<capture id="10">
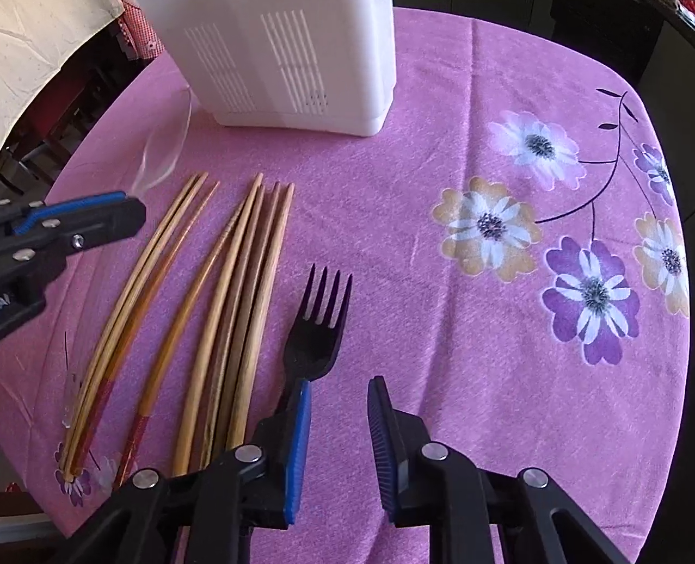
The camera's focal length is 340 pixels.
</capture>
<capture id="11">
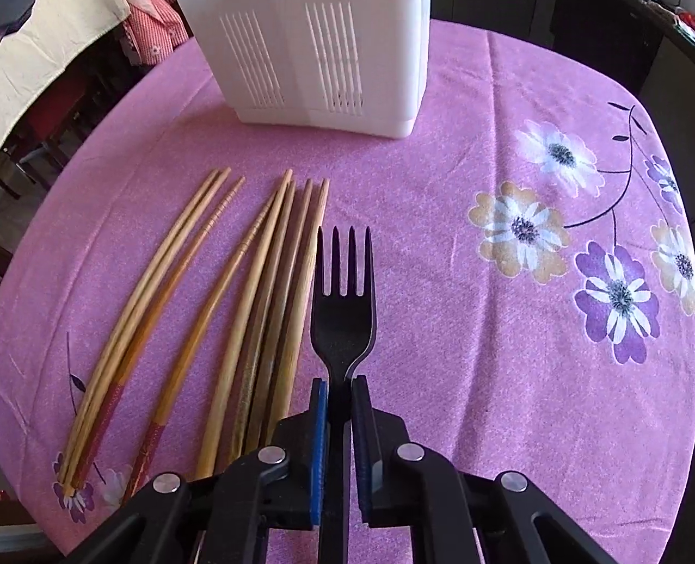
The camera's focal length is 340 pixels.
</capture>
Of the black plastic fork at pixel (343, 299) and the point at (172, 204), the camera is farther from the point at (172, 204).
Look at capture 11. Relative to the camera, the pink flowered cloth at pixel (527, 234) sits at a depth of 167 millimeters.
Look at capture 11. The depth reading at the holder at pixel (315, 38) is 143 millimeters.
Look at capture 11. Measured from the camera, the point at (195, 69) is 293 millimeters away.
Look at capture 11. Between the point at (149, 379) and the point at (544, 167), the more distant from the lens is the point at (544, 167).
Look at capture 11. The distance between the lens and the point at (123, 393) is 151 millimeters.
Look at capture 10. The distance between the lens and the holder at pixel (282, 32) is 135 millimeters.
